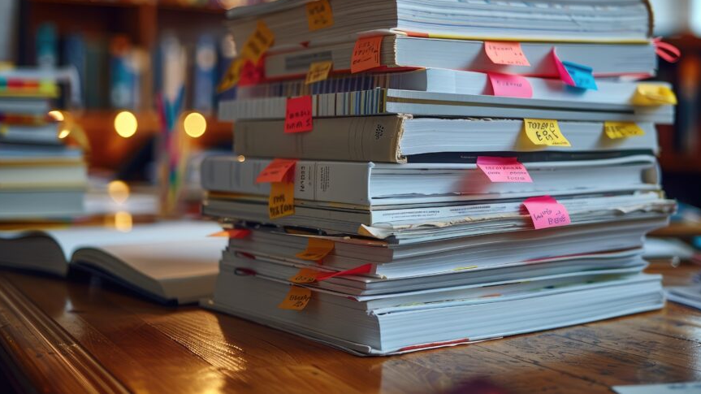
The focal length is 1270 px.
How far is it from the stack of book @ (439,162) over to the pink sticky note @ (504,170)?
around 6 cm
